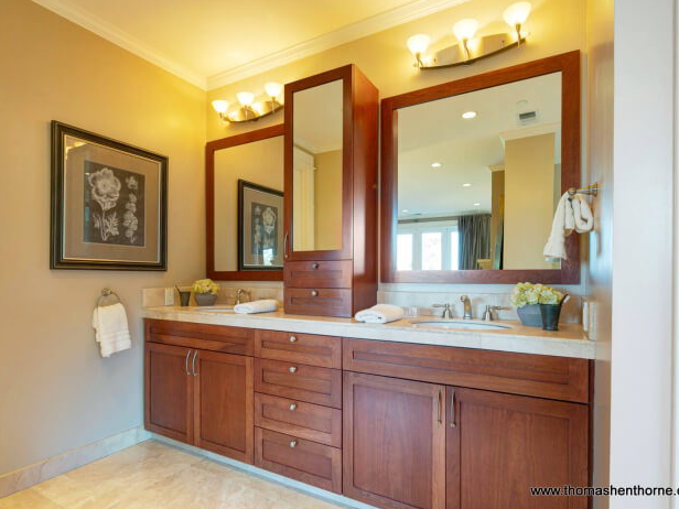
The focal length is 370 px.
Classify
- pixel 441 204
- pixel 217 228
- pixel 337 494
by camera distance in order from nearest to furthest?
1. pixel 337 494
2. pixel 441 204
3. pixel 217 228

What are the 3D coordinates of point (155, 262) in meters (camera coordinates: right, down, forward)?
(-1.33, 0.06, 2.62)

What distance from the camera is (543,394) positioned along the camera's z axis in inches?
54.2

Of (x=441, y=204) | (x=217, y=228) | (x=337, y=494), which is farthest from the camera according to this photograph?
(x=217, y=228)

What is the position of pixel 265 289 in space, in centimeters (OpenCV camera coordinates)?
(-57, 26, 275)

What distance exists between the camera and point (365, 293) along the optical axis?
214 centimetres

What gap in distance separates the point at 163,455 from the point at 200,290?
1098 millimetres

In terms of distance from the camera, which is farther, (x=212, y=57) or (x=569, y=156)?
(x=212, y=57)

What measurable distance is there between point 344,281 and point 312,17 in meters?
1.67

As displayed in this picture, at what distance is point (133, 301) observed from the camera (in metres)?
2.50

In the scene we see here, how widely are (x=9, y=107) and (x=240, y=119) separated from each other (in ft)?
4.59

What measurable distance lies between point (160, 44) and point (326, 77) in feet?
4.33

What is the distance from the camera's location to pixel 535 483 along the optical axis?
1.38 m

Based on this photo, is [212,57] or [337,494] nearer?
[337,494]

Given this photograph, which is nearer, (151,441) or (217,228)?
(151,441)

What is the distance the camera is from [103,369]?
2320 millimetres

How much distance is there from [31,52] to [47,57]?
0.26 ft

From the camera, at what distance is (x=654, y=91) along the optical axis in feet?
2.75

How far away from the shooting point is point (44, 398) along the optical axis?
6.63ft

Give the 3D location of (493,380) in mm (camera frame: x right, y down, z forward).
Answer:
(610, 502, 1463)

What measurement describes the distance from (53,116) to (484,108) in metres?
2.45

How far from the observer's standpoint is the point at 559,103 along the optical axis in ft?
6.08

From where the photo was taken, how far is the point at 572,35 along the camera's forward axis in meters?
1.84
